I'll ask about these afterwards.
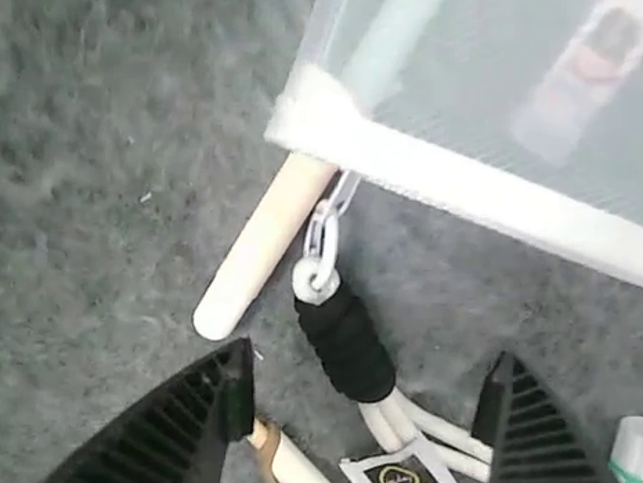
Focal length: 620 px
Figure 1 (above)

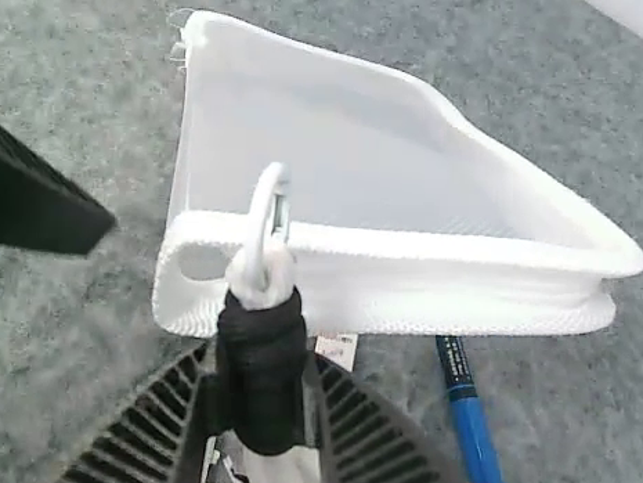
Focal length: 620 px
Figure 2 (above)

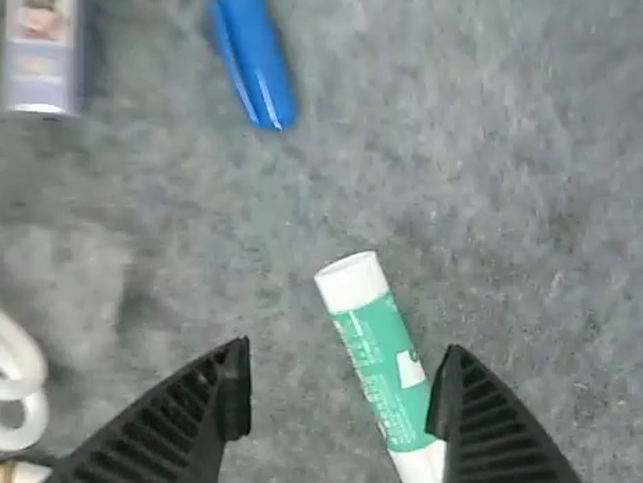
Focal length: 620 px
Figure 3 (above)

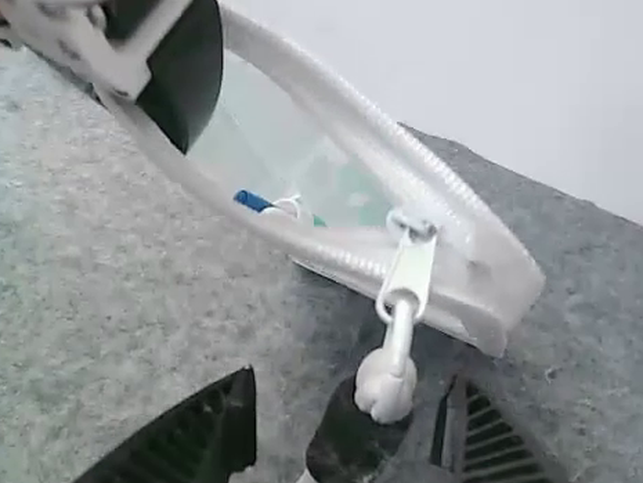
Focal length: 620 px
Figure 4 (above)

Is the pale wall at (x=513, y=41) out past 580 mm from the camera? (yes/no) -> No.
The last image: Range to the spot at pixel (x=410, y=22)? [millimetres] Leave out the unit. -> 480
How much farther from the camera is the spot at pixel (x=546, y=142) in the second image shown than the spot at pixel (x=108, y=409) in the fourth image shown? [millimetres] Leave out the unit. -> 88
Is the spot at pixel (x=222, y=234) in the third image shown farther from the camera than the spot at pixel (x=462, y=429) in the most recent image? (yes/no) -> Yes.
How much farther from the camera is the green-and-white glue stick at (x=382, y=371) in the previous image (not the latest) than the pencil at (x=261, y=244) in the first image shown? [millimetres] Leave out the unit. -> 24
